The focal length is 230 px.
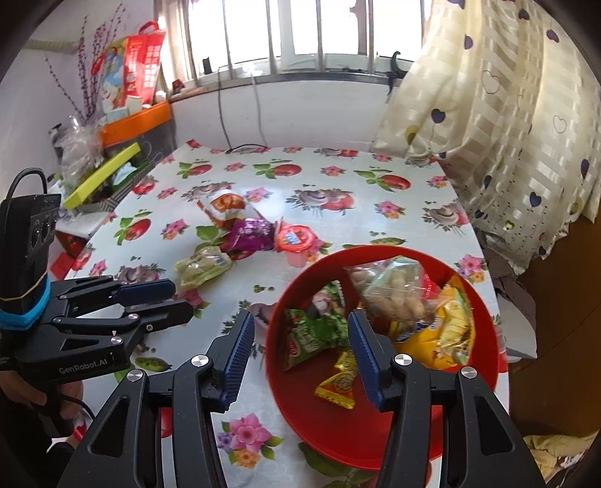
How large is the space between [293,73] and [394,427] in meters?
0.660

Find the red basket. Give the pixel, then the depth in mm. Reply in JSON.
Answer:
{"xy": [482, 350], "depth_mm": 149}

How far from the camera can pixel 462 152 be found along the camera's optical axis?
13.87 inches

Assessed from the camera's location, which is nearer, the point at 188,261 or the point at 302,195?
the point at 188,261

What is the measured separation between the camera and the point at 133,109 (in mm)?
427

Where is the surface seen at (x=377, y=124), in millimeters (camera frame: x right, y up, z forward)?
(197, 332, 499)

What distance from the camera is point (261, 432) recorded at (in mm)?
147

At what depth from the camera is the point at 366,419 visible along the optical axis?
14.4cm

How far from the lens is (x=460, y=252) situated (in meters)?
0.268

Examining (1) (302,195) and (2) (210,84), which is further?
(2) (210,84)

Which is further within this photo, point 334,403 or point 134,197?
point 134,197

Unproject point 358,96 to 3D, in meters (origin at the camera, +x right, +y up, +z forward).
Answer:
(0.144, 0.393, 0.466)

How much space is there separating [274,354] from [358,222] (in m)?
0.229

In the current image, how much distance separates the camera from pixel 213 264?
26.0 centimetres

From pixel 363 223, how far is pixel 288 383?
0.783ft

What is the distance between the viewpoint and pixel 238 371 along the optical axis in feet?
0.272

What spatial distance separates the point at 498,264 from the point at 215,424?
0.708 meters

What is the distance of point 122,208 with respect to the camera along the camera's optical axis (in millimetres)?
393
